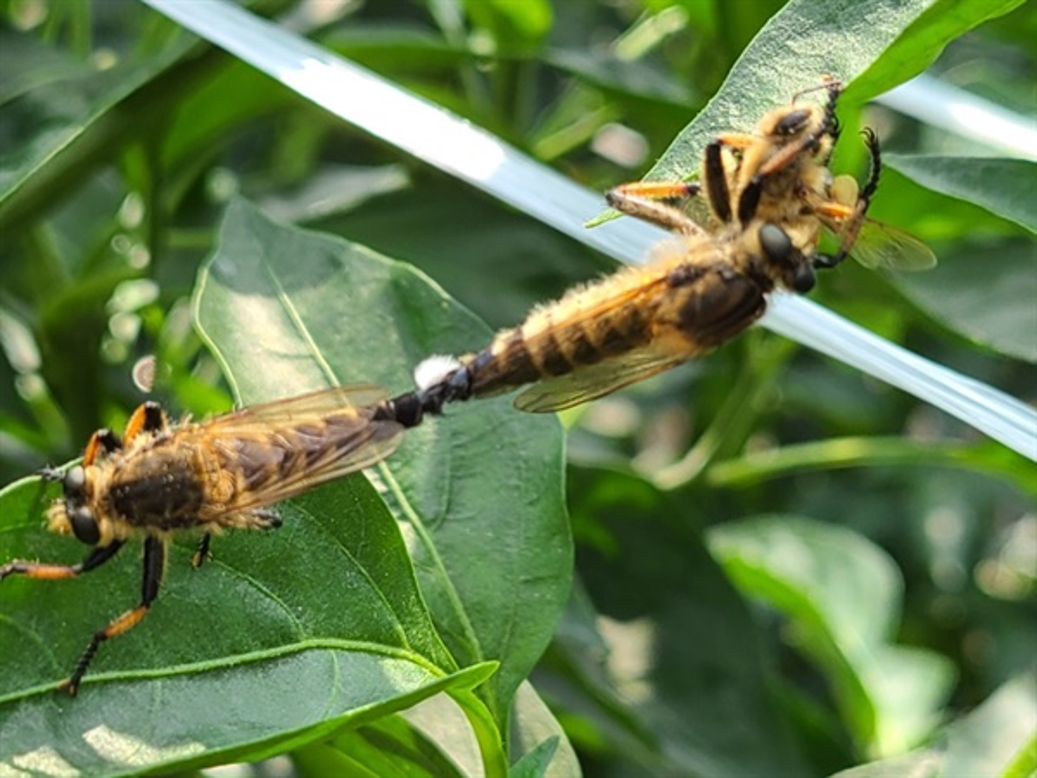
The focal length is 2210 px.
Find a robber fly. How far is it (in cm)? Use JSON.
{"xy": [685, 268], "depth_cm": 13.5}
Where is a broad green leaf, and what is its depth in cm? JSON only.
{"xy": [441, 462], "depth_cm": 12.3}
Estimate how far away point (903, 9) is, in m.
0.107
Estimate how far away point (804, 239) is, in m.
0.136
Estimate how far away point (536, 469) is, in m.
0.123
